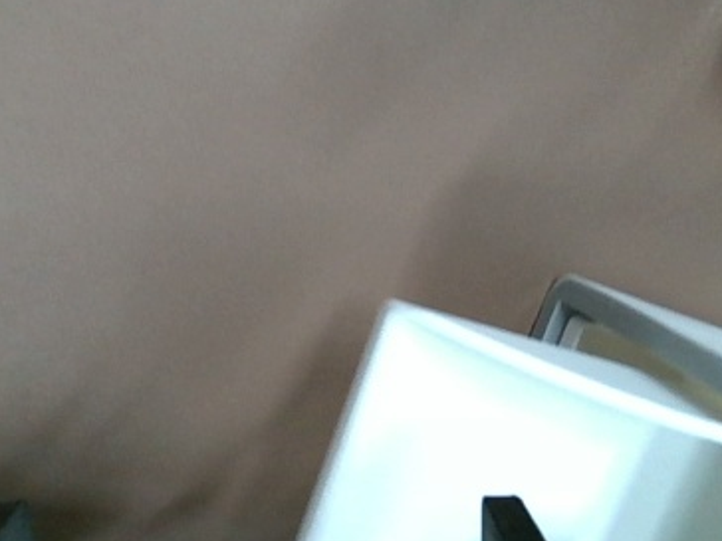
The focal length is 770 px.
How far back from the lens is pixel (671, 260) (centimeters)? 37.5
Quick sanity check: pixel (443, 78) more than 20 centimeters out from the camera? Yes.
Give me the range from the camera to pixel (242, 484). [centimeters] 36.2
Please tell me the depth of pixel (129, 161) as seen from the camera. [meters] 0.311
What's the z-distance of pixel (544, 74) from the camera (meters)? 0.337
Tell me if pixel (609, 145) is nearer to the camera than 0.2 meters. No.
